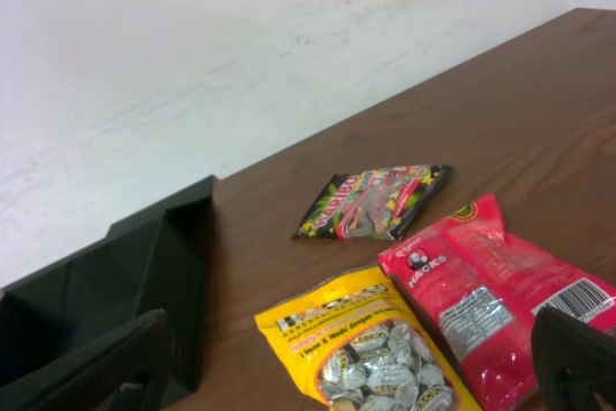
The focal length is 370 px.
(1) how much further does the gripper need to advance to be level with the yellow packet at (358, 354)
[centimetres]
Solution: 10.0 centimetres
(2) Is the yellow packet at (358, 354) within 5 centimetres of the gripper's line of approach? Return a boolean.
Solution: false
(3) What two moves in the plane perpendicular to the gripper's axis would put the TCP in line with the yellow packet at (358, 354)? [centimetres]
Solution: right 0.7 centimetres and down 11.1 centimetres
